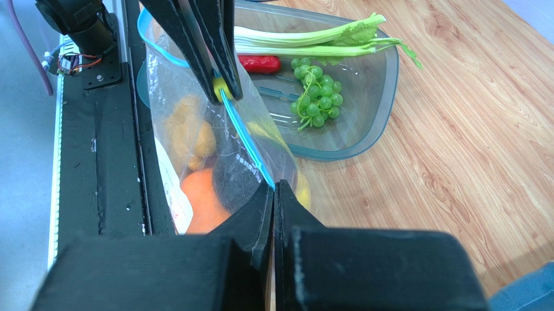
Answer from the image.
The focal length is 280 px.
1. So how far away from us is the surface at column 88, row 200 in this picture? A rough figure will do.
The z-distance from the camera to the surface at column 88, row 200 is 40 cm.
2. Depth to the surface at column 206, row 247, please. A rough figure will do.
The depth of the surface at column 206, row 247 is 3 cm.
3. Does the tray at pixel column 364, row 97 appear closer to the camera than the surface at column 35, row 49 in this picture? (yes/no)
Yes.
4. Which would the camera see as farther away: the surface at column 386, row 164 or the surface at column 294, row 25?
Of the surface at column 386, row 164 and the surface at column 294, row 25, the one farther from the camera is the surface at column 294, row 25.
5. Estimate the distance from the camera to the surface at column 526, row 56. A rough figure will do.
The surface at column 526, row 56 sits 48 cm from the camera.
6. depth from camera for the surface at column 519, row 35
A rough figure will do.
The range from the camera to the surface at column 519, row 35 is 51 cm.
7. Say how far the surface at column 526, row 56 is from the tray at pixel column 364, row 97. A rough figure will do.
Measured point to point, the surface at column 526, row 56 and the tray at pixel column 364, row 97 are 30 cm apart.
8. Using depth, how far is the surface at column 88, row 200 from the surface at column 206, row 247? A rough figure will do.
The surface at column 88, row 200 and the surface at column 206, row 247 sit about 46 cm from each other.
